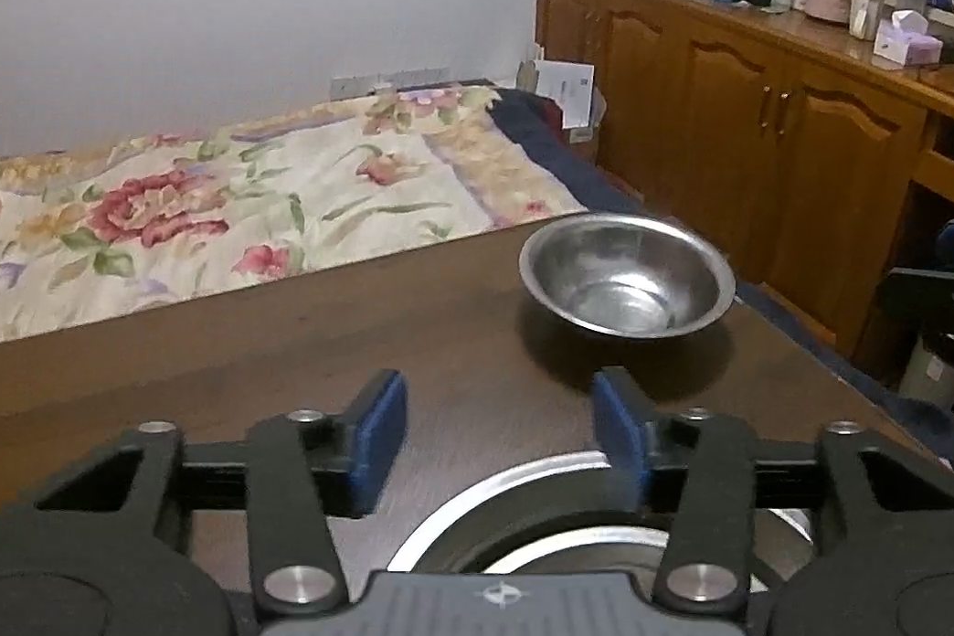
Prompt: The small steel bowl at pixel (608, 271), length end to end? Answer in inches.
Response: 5.3 inches, roughly.

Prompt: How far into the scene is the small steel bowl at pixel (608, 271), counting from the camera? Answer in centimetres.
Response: Close to 46.8 centimetres.

